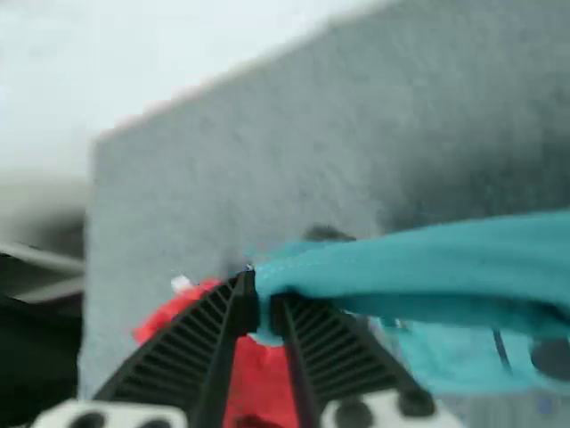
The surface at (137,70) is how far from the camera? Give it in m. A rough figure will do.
0.50m

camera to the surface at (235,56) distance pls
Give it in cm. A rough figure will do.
48cm

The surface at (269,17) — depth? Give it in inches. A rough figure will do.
17in

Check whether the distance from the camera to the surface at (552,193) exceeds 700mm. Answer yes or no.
no

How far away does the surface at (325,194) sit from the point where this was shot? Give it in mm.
386mm

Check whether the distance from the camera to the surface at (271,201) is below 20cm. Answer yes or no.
no

